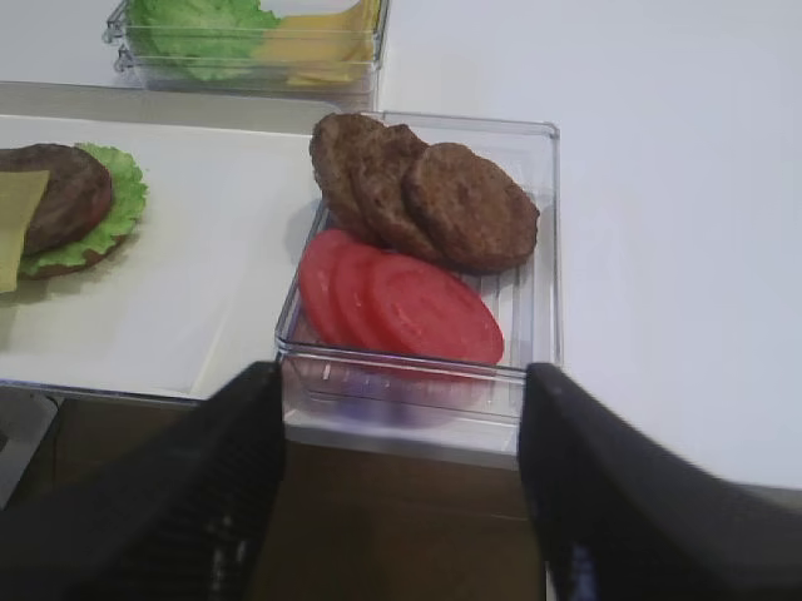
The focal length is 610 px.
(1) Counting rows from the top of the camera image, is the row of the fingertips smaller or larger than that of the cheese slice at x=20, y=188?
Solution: larger
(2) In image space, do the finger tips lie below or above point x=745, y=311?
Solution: below
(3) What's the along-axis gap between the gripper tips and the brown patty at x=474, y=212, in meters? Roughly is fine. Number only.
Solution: 0.25
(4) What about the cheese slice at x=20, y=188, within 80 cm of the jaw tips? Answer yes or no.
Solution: yes
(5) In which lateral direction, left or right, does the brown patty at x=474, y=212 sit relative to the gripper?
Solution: right
